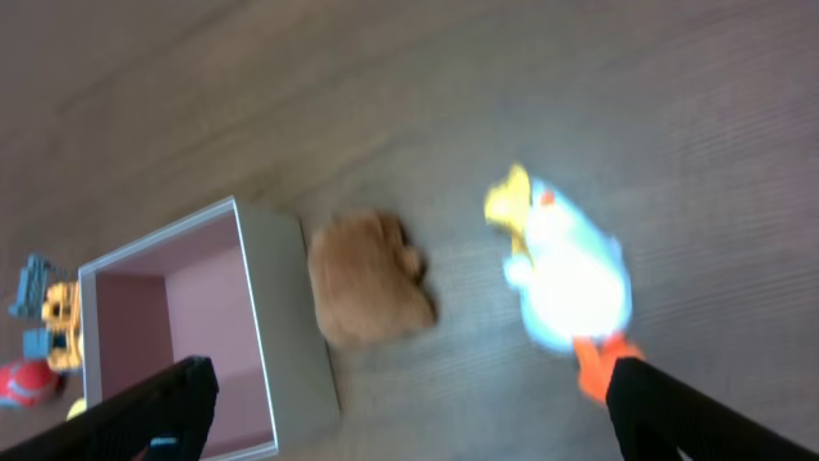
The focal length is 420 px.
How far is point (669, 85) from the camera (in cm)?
32.2
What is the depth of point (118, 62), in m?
0.580
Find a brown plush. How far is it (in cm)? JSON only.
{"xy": [374, 307], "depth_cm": 30.1}
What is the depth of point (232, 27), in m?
0.510
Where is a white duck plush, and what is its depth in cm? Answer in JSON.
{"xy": [564, 266], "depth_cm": 29.1}
